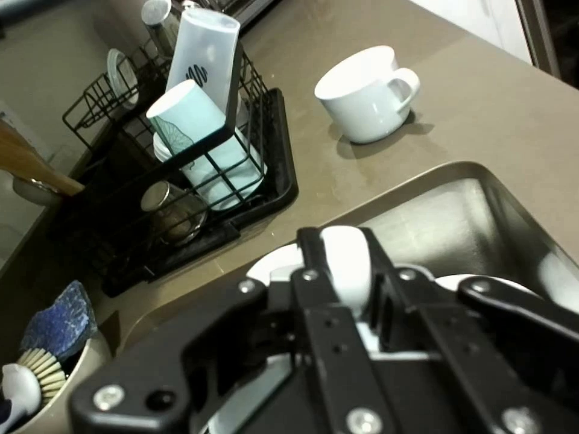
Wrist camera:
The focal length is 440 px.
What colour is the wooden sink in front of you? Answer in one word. Silver; it's metal, not wooden.
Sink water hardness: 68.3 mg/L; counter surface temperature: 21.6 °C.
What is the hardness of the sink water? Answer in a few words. 68.3 mg/L.
In this picture, how far from the camera is the black dish rack at column 286, row 157 (cm)? 55.3 cm
What's the range from the camera to the spot at pixel column 119, row 330 (cm)? 48.9 cm
From the spot at pixel column 467, row 418, how far is the black dish rack at column 286, row 157 (cm)? 48.9 cm
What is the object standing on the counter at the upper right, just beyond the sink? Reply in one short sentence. It is a mug with a handle.
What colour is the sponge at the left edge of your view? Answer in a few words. Dark blue.
